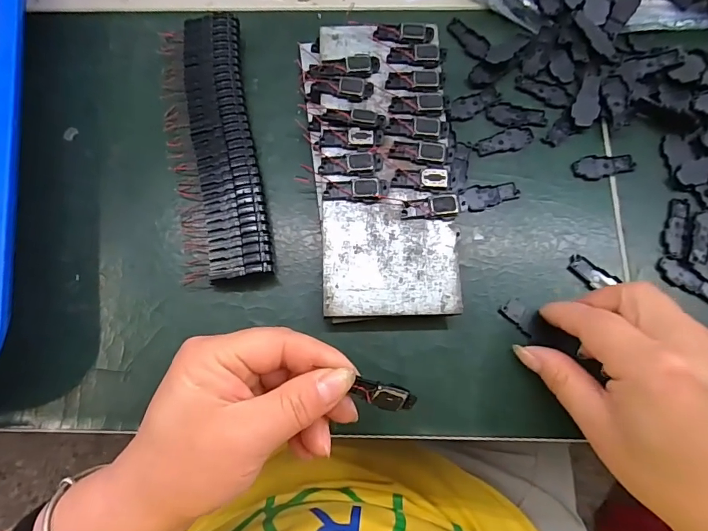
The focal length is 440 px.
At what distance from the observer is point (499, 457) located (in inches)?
17.32

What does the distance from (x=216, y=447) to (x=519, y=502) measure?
1.159 feet

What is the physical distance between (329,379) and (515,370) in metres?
0.12

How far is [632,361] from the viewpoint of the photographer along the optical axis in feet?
0.66

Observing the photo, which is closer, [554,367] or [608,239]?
[554,367]

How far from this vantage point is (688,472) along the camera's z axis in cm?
18.6

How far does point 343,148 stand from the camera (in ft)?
0.91

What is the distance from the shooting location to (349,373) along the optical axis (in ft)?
0.66

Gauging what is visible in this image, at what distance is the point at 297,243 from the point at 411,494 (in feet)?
0.70

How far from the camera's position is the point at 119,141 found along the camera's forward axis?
0.958ft

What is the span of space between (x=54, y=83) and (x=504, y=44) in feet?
1.05

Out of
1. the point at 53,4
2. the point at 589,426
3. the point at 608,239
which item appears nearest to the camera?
the point at 589,426

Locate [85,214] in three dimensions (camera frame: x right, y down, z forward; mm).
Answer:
(-176, -33, 276)

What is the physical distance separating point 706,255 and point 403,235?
188mm

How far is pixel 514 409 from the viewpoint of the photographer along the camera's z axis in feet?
0.83

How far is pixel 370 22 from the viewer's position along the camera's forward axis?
0.990ft

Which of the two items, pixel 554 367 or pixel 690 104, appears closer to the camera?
pixel 554 367

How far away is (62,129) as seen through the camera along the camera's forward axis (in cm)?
29.1

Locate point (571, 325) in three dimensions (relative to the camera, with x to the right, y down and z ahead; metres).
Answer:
(0.113, 0.032, 0.236)

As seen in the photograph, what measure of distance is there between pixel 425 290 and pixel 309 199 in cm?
9.6

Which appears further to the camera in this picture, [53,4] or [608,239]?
[53,4]

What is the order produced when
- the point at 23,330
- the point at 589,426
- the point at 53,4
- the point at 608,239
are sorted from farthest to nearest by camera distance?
the point at 53,4 → the point at 608,239 → the point at 23,330 → the point at 589,426

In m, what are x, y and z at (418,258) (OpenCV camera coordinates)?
(0.038, -0.004, 0.262)
